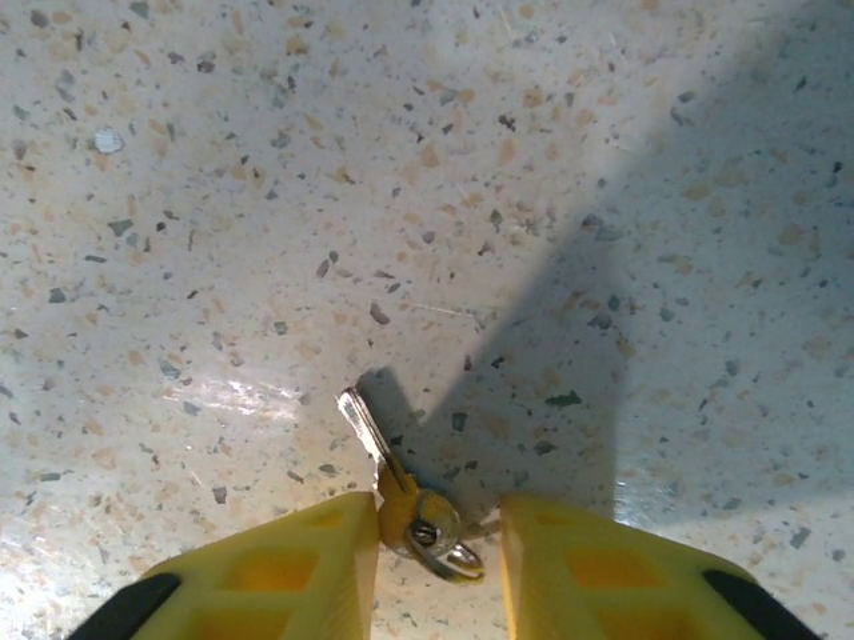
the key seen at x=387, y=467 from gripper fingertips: 1.3 centimeters
